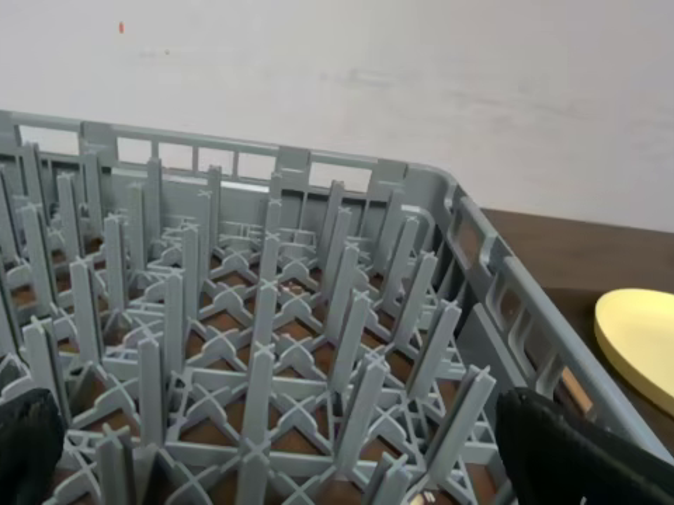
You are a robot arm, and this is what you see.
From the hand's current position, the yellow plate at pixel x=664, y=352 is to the right.
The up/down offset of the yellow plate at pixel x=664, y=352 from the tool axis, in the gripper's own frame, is 175 mm down.
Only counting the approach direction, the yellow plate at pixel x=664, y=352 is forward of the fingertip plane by 240 mm.
